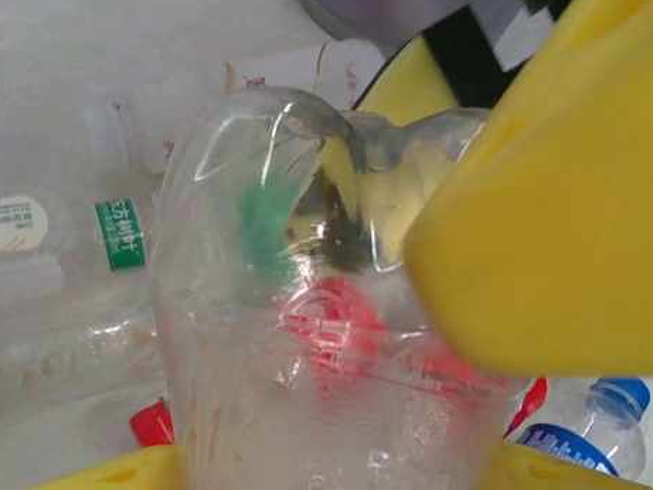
(1) What's the range from the camera to point column 101, row 254, in inches? Number only.
Solution: 11.5
(2) how much deeper in the frame is point column 129, row 26 than point column 182, row 105
Use inches. Number only.
Solution: 4.1
(3) how far point column 182, row 105 from point column 432, row 462
Use inches. Number only.
Solution: 11.5
(4) Find the distance between point column 432, row 462 and the camera. Use inches. Number only.
Solution: 3.1
(5) What depth would a depth sensor at the camera report for point column 16, row 65, in inches? Number only.
Solution: 15.3
(6) Could you figure out which of point column 88, row 37 and point column 38, row 428 is farther away?
Solution: point column 88, row 37
(7) How far off is point column 88, row 37 from point column 16, row 65, in inches? Number only.
Solution: 2.2
(8) dist point column 129, row 26 to point column 38, row 428, in inches? Number only.
Solution: 12.0
